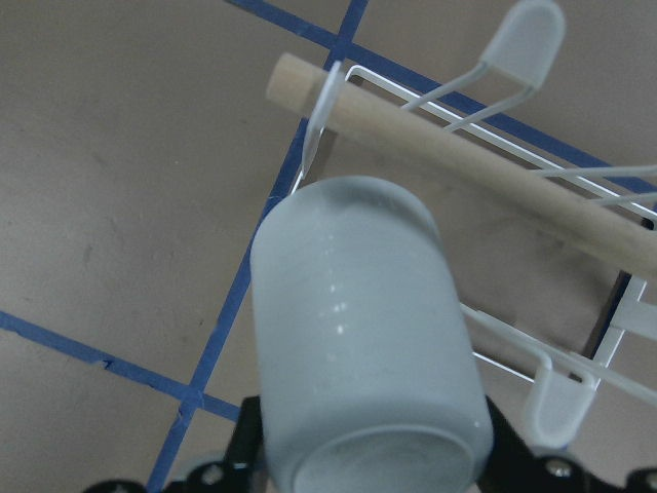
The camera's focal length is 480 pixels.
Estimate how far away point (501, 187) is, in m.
0.13
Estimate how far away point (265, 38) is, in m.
0.30
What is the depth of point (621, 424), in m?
0.32
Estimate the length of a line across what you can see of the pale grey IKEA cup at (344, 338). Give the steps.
Actual size ≈ 6.1 cm
Opposite edges: (257, 346), (467, 329)
Apparent size = √((467 - 257)² + (346 - 329)²) = 211 px
